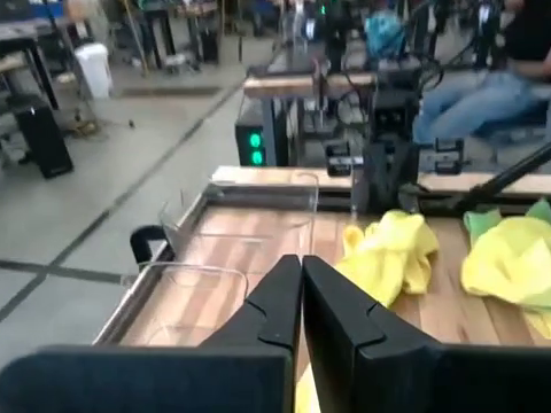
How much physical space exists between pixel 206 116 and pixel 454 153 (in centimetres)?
404.3

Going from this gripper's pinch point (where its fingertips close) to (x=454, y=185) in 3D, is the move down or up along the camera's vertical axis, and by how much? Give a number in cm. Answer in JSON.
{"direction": "up", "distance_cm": 6.4}

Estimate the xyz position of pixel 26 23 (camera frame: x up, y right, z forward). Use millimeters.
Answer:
(1925, -2615, 3844)

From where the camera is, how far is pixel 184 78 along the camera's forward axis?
5.560 m

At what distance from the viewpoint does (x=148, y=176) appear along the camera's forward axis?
3.055m

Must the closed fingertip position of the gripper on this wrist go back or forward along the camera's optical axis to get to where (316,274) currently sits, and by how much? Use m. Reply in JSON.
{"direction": "back", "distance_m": 0.020}

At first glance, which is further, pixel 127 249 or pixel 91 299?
pixel 127 249

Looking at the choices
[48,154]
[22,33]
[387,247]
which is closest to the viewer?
[387,247]

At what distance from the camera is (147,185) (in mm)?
2914

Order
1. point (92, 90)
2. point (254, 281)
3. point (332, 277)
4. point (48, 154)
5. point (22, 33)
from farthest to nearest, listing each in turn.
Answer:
point (92, 90)
point (22, 33)
point (48, 154)
point (254, 281)
point (332, 277)

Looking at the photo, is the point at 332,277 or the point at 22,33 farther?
the point at 22,33

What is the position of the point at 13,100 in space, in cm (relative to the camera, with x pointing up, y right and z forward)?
(94.7, -234.1, 325.4)

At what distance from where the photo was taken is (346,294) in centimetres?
7.8

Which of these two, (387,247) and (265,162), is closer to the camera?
(387,247)

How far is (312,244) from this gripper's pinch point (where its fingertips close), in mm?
569

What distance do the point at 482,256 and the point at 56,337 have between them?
1777 mm

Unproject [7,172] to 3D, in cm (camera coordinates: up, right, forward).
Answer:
(31.1, -246.4, 334.8)

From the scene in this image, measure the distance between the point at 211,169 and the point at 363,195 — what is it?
2.448 m

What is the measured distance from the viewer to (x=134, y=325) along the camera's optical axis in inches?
21.51

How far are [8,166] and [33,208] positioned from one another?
3.531 ft

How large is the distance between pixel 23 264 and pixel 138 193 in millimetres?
913

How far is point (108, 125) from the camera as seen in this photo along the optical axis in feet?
14.037

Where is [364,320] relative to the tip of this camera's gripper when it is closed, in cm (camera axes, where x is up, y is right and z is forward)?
(-0.1, 0.8, -4.3)

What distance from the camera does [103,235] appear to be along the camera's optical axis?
2.340m

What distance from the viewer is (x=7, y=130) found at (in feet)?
11.727

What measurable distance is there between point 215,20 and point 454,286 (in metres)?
5.912

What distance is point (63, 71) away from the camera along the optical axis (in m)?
4.646
